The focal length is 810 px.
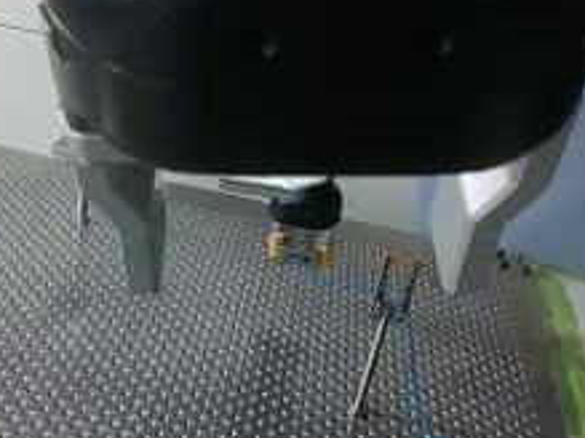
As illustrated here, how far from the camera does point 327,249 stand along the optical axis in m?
0.85

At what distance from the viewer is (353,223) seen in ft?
3.60

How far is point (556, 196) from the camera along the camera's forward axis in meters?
1.32

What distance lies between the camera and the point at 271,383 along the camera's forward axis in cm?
76.0

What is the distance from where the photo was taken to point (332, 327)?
0.86 m

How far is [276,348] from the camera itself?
81.1 centimetres

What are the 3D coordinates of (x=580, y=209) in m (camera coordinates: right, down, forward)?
(0.446, -0.014, 1.297)

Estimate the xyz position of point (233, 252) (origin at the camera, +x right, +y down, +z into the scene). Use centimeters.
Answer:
(-7.0, 4.0, 96.5)

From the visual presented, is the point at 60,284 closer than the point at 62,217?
Yes

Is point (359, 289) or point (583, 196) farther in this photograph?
point (583, 196)

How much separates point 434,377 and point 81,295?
36.9 centimetres

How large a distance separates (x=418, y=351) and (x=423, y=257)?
20.9 cm

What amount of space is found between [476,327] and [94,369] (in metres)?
0.43

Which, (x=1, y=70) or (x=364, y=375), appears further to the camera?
(x=1, y=70)

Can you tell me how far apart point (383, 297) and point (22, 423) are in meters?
0.32

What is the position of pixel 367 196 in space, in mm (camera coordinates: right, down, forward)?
(126, -38, 1390)

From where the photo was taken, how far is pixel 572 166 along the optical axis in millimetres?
1349

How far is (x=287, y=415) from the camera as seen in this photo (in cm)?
72.4

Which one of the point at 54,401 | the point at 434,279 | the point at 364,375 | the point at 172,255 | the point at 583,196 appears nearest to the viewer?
the point at 54,401

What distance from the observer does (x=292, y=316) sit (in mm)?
867

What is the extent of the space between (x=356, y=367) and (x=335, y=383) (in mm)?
40

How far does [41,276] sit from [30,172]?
25.0 centimetres

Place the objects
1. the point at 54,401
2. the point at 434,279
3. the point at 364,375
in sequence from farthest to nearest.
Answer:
the point at 434,279 > the point at 364,375 > the point at 54,401
